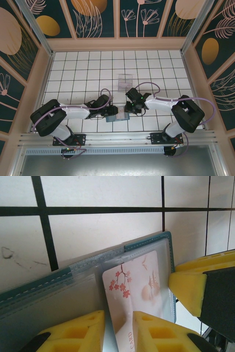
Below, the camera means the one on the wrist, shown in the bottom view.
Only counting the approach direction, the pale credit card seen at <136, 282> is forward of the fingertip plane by 0.9 inches.
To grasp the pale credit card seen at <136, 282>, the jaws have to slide right.
